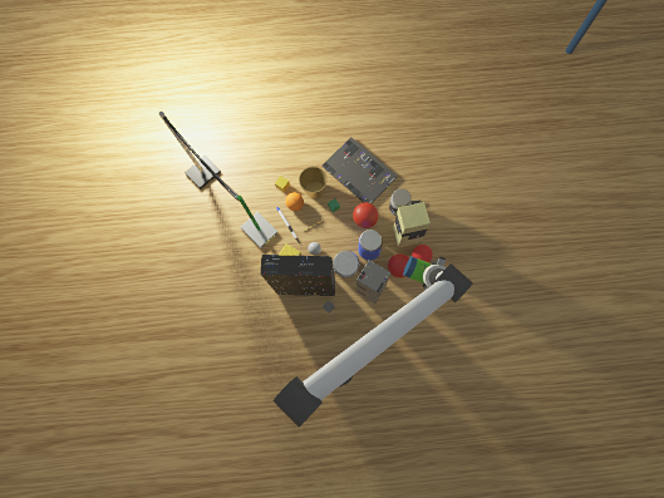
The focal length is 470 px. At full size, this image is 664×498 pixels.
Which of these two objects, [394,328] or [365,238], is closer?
[394,328]

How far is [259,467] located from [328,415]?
0.811 ft

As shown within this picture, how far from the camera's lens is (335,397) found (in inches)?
56.25

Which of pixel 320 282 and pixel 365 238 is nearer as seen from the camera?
pixel 320 282

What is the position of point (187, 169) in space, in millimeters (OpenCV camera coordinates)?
(-485, -265, 1639)

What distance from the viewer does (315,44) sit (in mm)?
1774

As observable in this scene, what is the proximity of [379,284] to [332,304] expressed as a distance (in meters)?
0.219

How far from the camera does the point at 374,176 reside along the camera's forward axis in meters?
1.608

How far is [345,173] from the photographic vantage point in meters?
1.615

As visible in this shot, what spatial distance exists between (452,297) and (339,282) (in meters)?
0.627

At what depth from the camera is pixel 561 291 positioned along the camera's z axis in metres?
1.487

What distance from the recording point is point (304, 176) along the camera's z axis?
1.571 meters

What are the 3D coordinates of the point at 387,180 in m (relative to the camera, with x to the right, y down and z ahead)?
(0.187, -0.233, 1.602)

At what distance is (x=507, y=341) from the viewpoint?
1451mm

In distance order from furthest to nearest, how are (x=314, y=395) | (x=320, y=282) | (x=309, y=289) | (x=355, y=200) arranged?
(x=355, y=200)
(x=309, y=289)
(x=320, y=282)
(x=314, y=395)

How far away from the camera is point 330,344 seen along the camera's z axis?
1.473 metres

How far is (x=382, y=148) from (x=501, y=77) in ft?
1.708
